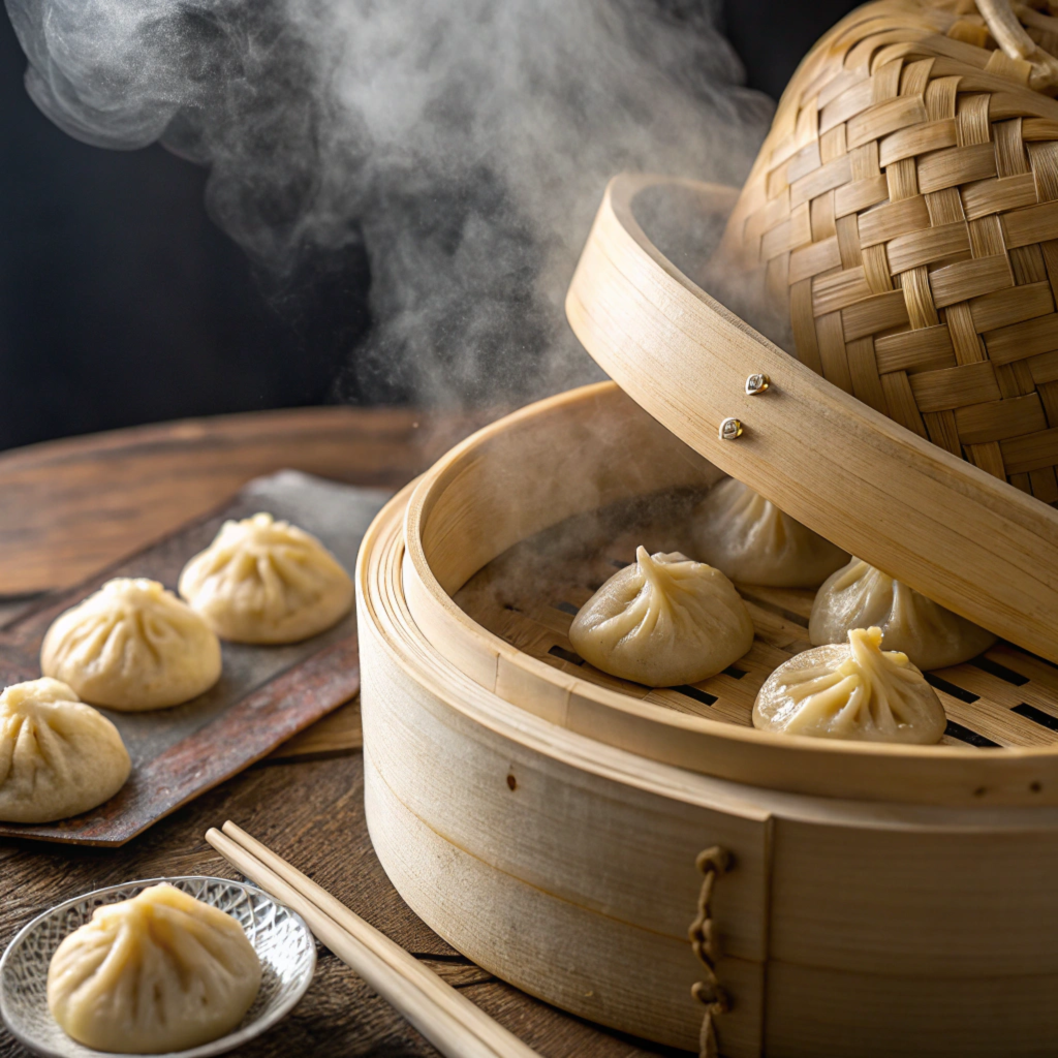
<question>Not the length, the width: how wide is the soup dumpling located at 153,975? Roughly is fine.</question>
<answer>Looks like 2 inches.</answer>
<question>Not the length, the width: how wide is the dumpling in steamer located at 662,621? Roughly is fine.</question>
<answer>Looks like 2 inches.</answer>
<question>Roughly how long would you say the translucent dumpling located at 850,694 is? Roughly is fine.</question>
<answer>Probably 2 inches.</answer>
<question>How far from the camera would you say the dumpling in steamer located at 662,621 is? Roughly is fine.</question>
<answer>Roughly 20 inches.</answer>
